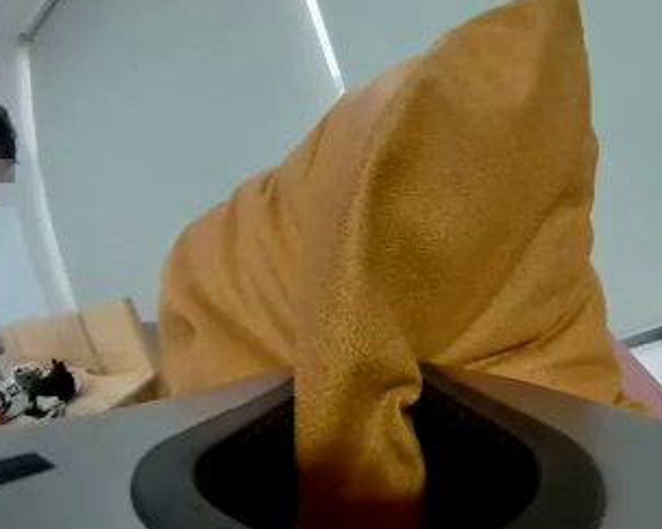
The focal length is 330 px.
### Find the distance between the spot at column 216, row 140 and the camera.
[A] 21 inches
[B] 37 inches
B

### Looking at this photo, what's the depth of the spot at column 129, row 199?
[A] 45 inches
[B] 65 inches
A

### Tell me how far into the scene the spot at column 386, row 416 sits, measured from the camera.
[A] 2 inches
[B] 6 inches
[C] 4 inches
C

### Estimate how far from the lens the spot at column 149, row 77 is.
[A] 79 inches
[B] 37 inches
B

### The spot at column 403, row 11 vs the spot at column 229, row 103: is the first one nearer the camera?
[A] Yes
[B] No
A

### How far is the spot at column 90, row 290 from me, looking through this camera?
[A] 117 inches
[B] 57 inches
B

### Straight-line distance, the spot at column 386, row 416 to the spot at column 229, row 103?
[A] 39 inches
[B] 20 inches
A

